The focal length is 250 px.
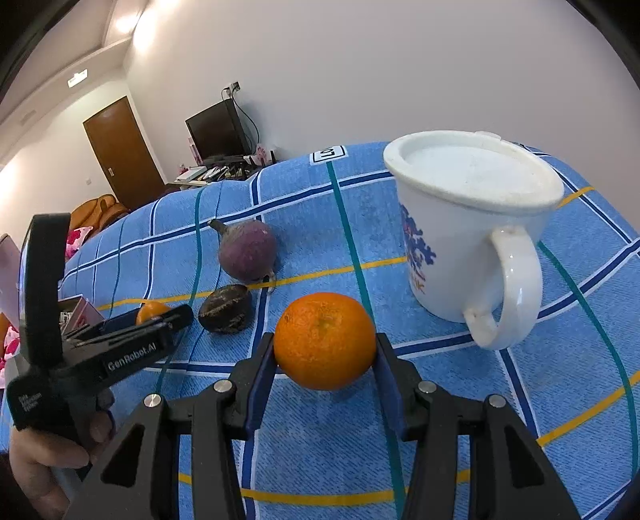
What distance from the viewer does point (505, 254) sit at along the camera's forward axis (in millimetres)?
76

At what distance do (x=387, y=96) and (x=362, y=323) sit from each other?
111.8cm

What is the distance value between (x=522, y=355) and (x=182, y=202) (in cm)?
35.3

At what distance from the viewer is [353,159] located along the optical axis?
21.5 centimetres

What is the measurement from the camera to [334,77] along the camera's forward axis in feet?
2.939

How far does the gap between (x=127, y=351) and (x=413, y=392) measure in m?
0.146

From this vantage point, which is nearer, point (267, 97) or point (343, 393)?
point (343, 393)

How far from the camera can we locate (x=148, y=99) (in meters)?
2.030

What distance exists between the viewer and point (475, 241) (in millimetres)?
89

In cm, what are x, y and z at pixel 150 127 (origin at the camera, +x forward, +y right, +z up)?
(255.2, -265.3, 227.0)

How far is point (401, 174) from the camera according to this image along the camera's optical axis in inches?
3.83

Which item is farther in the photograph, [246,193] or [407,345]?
[246,193]

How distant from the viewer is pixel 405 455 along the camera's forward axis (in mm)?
93

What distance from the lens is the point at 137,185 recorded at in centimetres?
306.5

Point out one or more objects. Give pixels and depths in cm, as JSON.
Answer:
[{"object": "orange", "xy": [325, 341], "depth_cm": 9.5}, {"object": "blue checked towel", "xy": [493, 380], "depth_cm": 10.8}, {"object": "white lidded mug", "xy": [472, 236], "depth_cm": 8.9}]

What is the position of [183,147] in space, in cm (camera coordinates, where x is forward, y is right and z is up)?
(230.7, -168.7, 153.6)

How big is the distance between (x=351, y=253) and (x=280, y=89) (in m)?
1.422

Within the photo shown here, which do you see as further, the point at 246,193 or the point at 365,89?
the point at 365,89
